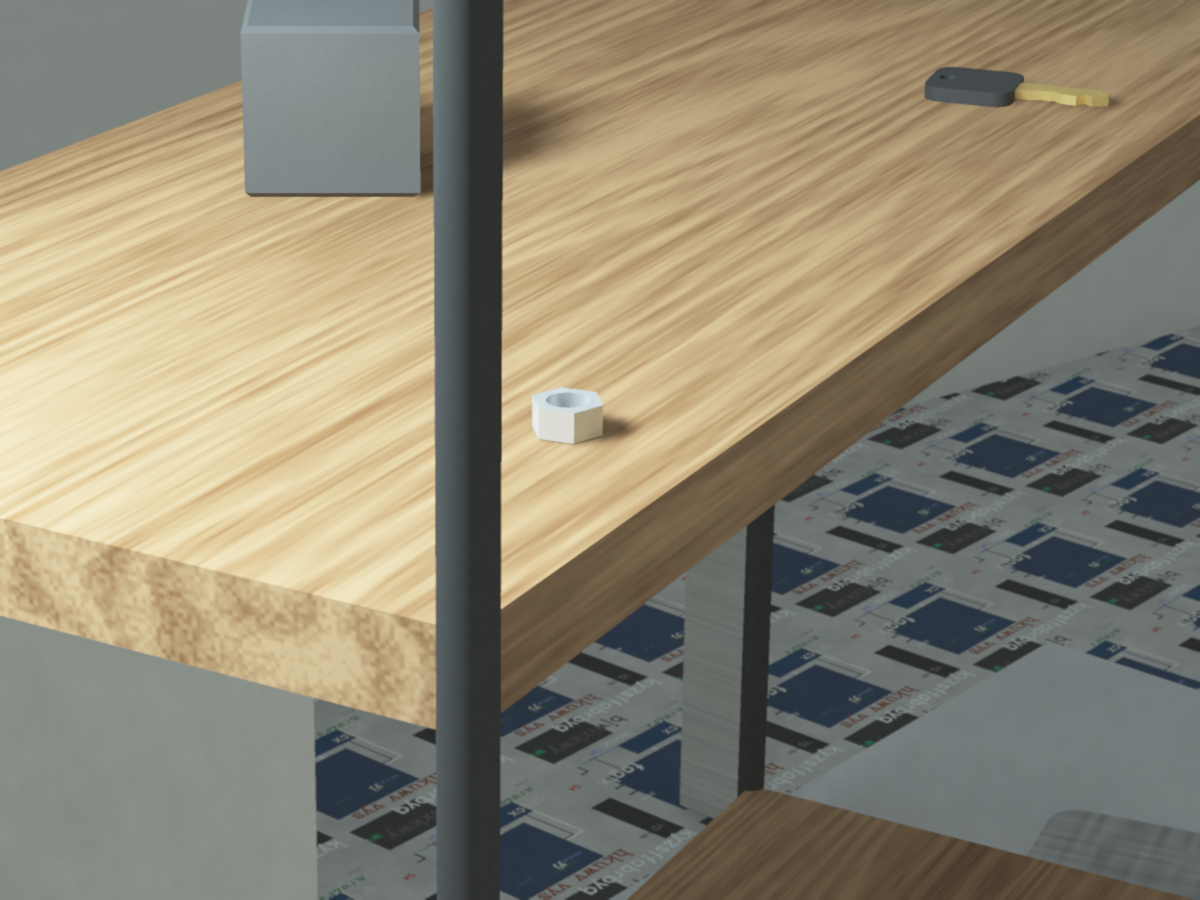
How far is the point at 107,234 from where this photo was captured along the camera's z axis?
0.550 meters

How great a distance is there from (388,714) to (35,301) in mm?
140

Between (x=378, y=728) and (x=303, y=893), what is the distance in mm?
909

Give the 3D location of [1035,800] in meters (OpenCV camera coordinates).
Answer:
(0.140, 0.112, 0.998)

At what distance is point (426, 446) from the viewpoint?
0.456 meters

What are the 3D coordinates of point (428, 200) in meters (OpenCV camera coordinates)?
(-0.031, -0.046, 0.572)

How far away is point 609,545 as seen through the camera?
428 millimetres

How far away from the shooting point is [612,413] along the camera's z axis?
0.470 meters

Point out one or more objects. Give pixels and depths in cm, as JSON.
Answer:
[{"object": "cube", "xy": [331, 98], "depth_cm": 56.5}, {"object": "key", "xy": [1001, 89], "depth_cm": 64.1}]

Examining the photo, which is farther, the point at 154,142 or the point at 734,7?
the point at 734,7

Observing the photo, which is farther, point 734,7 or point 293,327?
point 734,7

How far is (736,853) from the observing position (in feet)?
3.054

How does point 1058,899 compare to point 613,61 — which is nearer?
point 613,61

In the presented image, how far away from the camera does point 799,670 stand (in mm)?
3225

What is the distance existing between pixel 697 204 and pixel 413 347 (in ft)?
0.308

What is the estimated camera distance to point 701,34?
694 millimetres

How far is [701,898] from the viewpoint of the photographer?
0.905 meters

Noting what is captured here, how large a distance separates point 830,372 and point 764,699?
478mm
